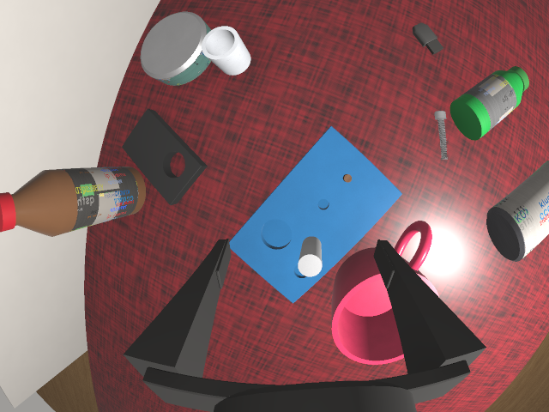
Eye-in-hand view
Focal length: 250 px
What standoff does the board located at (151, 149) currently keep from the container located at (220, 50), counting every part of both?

8.6 centimeters

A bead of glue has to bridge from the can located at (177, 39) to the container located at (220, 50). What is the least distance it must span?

0.7 centimeters

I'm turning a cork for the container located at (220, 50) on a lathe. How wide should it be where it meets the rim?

2.9 centimeters

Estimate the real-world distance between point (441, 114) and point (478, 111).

4.1 centimeters

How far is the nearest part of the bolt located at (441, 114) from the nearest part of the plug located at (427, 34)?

6.6 centimeters

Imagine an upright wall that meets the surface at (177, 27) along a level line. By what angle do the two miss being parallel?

90°

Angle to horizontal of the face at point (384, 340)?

87°

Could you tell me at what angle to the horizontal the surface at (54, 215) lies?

64°

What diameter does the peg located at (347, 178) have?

0.6 centimeters

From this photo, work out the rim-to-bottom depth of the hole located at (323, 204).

0.9 centimeters

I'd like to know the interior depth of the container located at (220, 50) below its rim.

4.4 centimeters

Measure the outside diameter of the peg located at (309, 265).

1.6 centimeters

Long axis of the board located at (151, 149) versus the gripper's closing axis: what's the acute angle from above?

44°

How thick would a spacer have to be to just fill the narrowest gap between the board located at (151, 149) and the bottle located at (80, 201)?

1.1 centimeters

